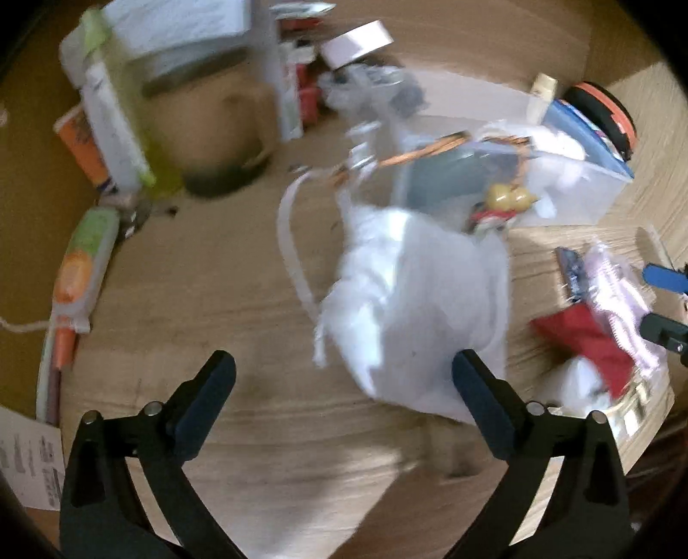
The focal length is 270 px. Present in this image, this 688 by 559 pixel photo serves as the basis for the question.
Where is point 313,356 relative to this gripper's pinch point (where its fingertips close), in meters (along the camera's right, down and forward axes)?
(-0.016, 0.005, 0.001)

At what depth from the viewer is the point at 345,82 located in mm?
217

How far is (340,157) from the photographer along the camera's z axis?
0.224 metres

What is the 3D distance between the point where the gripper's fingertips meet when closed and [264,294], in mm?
57

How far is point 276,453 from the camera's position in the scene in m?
0.104

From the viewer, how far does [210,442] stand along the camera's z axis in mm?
104

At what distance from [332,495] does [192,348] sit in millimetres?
110

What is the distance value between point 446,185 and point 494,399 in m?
0.107

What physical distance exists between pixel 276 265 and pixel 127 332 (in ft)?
0.396

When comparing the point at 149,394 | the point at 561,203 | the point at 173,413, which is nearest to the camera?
the point at 173,413

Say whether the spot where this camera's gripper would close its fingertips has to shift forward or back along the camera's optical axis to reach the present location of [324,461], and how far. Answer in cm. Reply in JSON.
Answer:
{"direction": "back", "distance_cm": 2.8}

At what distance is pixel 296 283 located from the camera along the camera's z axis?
154 millimetres

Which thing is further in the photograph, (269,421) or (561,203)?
(561,203)

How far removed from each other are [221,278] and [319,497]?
0.139 meters

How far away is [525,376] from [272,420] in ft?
0.459

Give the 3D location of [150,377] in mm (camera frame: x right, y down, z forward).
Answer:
(-118, 60, 120)

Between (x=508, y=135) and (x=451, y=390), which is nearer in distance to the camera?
(x=451, y=390)

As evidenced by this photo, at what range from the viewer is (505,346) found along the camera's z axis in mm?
127

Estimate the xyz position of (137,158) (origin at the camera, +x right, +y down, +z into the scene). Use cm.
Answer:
(-18.0, -10.4, 15.9)

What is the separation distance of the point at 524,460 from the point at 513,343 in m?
0.101

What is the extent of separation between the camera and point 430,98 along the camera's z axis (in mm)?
217

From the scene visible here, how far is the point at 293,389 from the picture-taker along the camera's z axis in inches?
4.79

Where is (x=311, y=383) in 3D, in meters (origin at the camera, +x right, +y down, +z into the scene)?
(-0.016, 0.052, 0.123)

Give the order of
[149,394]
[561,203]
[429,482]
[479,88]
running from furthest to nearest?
[479,88] → [561,203] → [149,394] → [429,482]

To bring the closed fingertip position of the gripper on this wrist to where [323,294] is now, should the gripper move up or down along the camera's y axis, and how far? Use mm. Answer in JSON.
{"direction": "up", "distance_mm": 26}

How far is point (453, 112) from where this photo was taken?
23.4cm

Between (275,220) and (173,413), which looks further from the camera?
(275,220)
